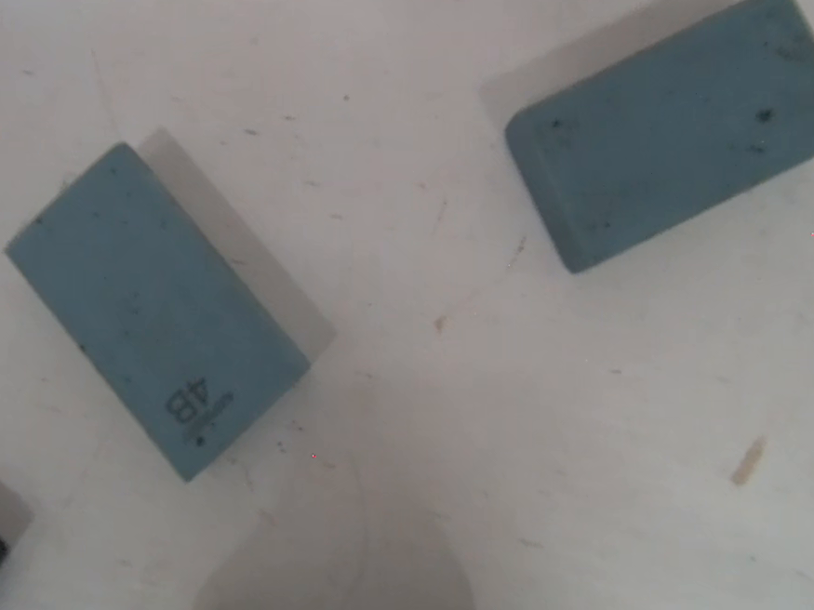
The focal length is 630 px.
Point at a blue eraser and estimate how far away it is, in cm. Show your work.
Location: (724, 106)
Edges: (640, 52), (716, 203)
Apparent size = √((716 - 640)² + (203 - 52)²) = 169 px
Real size ≈ 2.3 cm
Distance = focal length · real size / apparent size = 630 · 2.3 / 169 = 8.6 cm
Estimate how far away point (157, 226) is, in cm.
9.5
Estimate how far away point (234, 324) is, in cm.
9.3
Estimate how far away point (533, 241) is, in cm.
10.0
